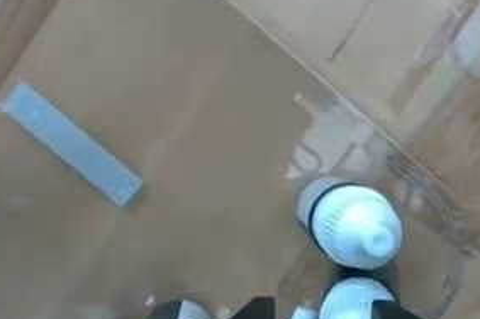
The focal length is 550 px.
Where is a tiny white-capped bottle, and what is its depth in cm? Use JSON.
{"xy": [348, 218], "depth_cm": 11.2}
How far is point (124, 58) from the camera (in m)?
0.147
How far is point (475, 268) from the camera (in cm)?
16.6
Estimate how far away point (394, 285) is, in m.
0.164
